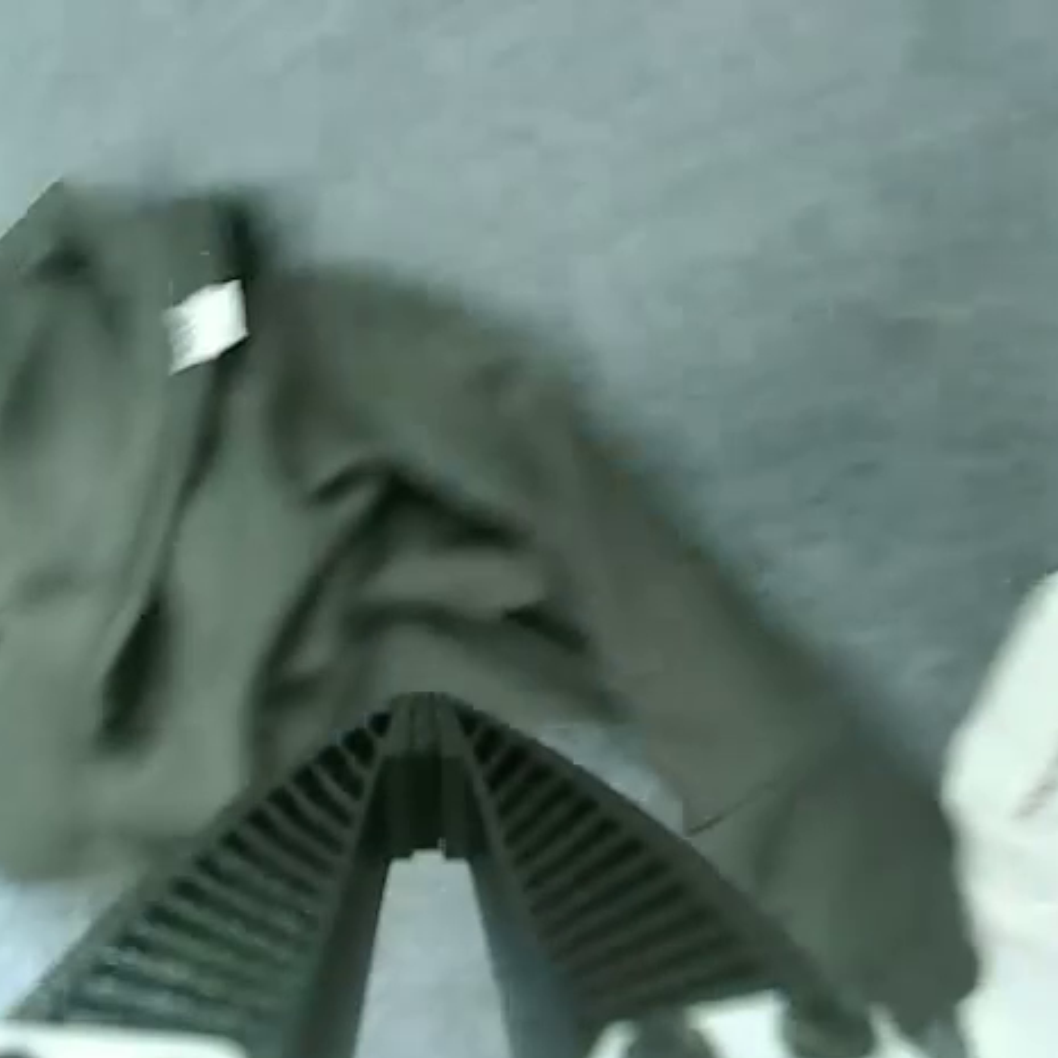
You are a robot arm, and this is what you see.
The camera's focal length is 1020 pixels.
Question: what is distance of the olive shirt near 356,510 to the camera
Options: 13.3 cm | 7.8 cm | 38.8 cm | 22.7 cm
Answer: 22.7 cm

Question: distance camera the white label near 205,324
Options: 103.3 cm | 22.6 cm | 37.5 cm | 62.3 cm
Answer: 22.6 cm

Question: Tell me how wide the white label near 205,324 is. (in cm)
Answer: 1.7 cm

